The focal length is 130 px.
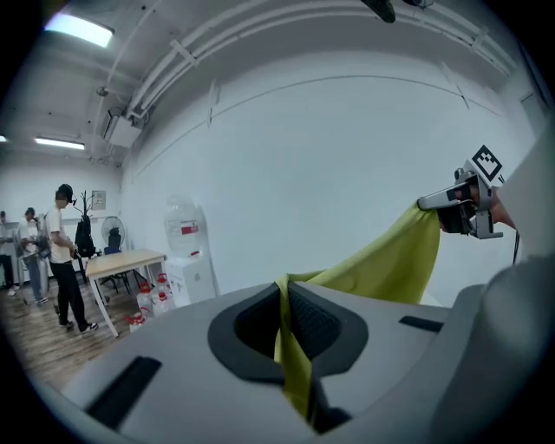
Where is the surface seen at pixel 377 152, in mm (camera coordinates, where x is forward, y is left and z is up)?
(616, -586, 405)

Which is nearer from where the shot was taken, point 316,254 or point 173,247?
point 316,254

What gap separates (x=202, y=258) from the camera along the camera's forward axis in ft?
3.225

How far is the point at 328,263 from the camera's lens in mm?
740

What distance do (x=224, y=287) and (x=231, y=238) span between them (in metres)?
0.458

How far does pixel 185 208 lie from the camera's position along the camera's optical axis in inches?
35.94

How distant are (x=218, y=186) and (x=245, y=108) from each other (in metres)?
0.705

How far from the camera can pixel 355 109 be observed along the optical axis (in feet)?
2.062

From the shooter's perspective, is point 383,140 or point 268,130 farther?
point 268,130

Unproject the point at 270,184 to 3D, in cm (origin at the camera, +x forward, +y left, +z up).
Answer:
(84.0, 5.3, 23.7)

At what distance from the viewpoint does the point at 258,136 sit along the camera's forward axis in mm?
853

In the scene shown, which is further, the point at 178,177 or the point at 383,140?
the point at 178,177

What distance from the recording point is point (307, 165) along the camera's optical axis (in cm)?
75.9

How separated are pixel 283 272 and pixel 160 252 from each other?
171.6 centimetres

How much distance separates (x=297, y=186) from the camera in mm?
786

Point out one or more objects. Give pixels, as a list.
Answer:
- cloth (290, 348)

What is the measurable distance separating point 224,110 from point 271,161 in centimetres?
79.3

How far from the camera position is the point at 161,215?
1.329m
